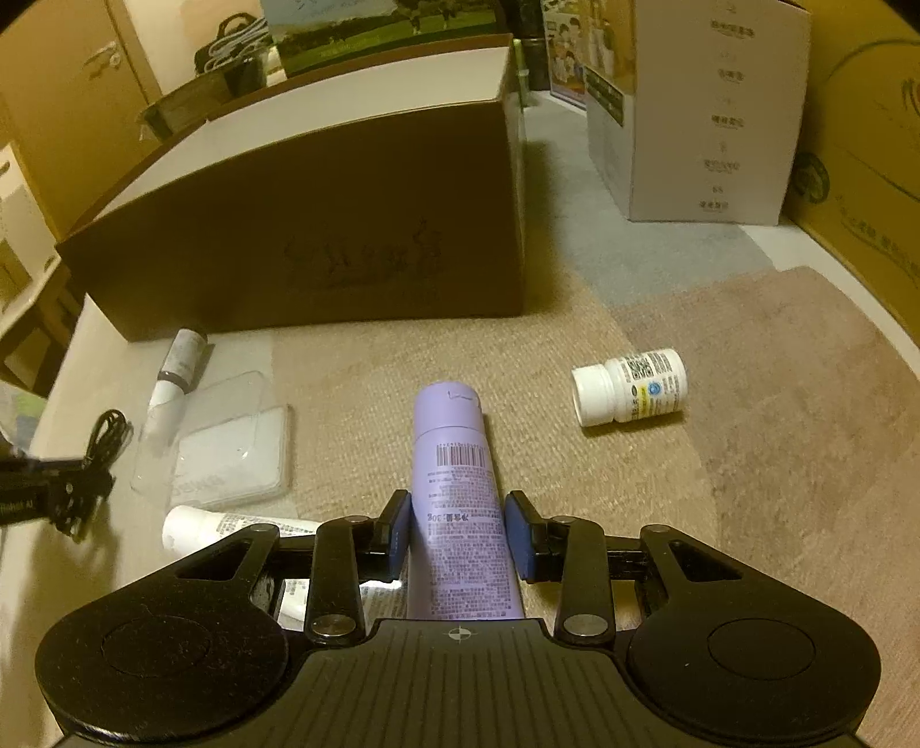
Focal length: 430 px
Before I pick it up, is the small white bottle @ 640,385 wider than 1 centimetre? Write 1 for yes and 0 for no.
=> 1
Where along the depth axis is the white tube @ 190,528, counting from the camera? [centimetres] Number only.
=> 15.4
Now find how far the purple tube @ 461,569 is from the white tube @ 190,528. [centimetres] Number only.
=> 12.5
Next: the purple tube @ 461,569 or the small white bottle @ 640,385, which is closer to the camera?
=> purple tube
